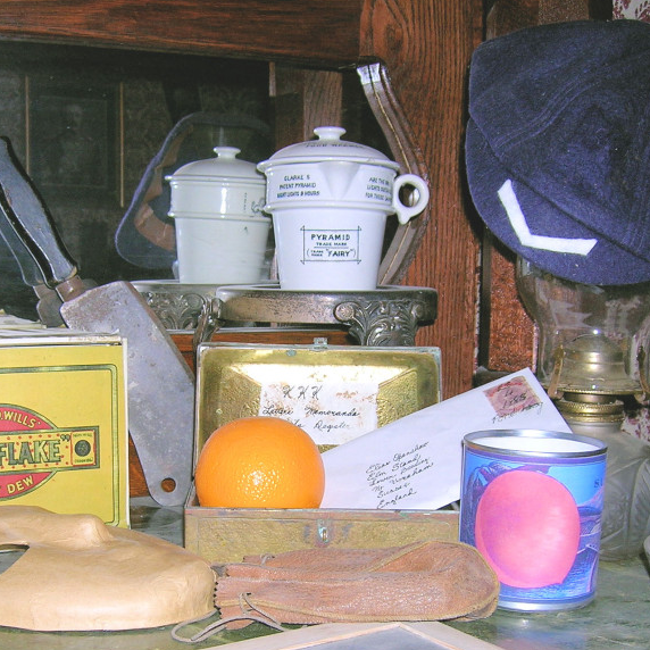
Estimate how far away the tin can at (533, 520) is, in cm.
71.0
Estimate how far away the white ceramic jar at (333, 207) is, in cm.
95.6
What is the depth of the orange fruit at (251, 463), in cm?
75.9
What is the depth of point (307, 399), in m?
0.928
